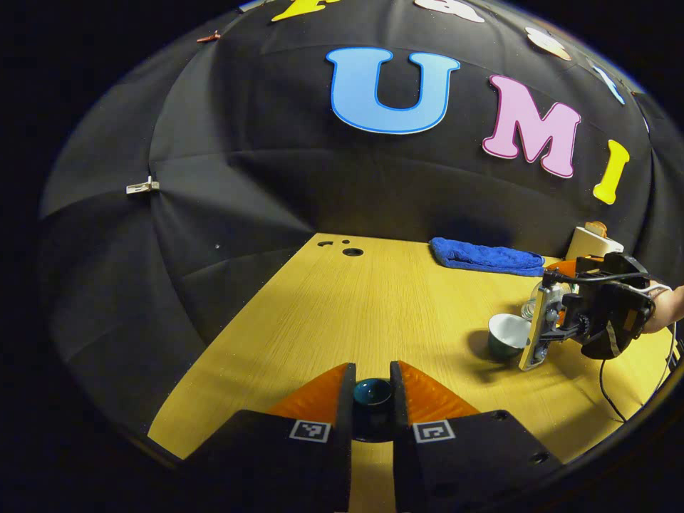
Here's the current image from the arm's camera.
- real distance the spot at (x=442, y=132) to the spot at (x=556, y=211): 486 mm.
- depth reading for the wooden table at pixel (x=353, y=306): 402 mm.
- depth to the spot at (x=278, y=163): 594 mm.
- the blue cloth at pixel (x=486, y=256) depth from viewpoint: 586 mm.
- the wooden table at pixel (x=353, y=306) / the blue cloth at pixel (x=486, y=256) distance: 455 mm.
